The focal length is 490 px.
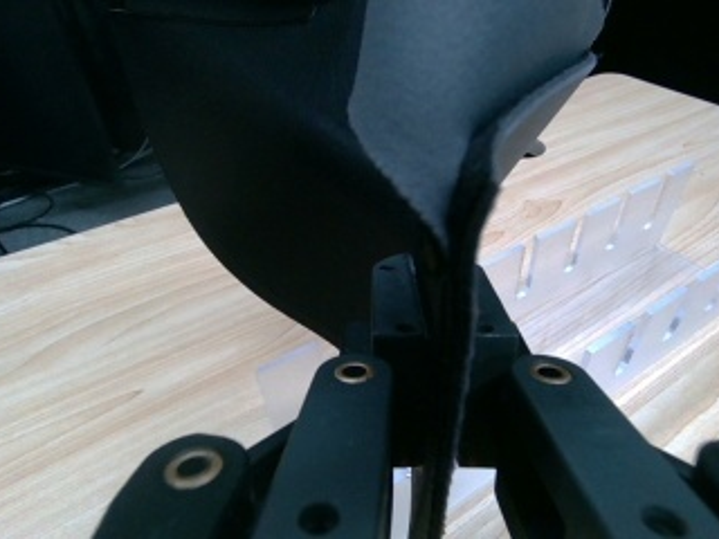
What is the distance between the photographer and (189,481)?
0.06 m

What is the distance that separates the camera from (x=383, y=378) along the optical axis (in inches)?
2.89

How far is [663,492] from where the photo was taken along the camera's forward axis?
0.169 feet

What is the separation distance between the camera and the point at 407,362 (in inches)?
3.24

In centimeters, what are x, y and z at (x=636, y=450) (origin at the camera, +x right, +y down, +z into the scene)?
(3.4, 2.2, 5.8)

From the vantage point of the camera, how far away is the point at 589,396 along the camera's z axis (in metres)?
0.07

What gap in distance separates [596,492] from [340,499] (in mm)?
28

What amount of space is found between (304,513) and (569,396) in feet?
0.13

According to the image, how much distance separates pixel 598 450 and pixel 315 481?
34 mm

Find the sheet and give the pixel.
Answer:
(347, 147)

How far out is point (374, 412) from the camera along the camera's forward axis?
0.07 metres

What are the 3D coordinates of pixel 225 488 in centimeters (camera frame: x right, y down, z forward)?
(-1.5, 2.5, 5.6)

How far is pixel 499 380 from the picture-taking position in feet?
0.26

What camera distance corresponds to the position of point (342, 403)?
0.07 m
